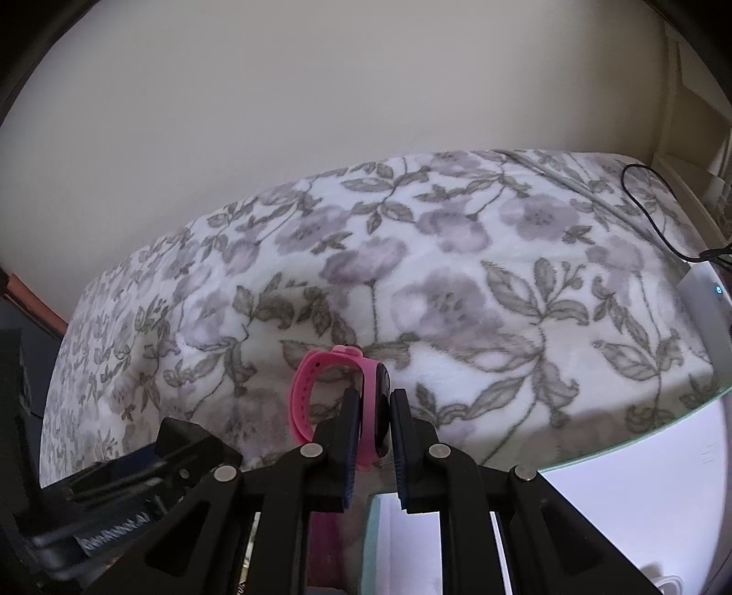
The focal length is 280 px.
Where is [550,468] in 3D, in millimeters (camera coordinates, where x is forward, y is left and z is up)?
(110, -93, -76)

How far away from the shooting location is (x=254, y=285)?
0.239 meters

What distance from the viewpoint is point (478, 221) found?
0.683 ft

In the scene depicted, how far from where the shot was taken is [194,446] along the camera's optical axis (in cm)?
12.6

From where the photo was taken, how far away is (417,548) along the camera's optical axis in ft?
0.369

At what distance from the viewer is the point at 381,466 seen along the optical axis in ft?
0.470

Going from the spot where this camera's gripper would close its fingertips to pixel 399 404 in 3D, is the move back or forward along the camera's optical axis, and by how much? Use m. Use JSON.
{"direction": "back", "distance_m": 0.027}

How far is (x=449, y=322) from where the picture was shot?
17.3 cm

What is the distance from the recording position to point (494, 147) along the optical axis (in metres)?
0.276

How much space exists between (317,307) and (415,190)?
14.9 cm

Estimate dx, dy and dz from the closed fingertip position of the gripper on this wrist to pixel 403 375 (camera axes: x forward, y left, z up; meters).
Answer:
(0.030, -0.017, 0.006)

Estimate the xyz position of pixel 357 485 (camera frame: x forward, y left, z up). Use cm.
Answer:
(14.1, 0.8, -9.2)

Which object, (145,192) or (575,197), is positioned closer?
(575,197)

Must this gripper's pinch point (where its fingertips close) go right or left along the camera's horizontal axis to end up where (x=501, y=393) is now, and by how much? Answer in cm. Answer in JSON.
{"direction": "right", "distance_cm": 7.3}

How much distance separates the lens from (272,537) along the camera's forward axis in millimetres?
42

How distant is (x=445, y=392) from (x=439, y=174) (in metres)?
0.215

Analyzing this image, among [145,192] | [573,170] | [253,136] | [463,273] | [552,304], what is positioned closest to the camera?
[552,304]

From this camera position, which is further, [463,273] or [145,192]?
[145,192]

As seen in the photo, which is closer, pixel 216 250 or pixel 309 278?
pixel 309 278

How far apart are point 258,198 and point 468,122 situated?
28.1cm

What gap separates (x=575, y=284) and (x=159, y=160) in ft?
1.694

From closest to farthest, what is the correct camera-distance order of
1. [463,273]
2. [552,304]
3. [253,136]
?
[552,304] < [463,273] < [253,136]

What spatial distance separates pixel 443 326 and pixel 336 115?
26.7 centimetres

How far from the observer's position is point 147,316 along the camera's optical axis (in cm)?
27.8

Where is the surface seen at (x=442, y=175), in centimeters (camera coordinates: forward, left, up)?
(25.0, -7.2, 14.7)

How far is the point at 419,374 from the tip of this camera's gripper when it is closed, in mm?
40

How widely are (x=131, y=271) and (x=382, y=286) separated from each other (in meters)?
0.487
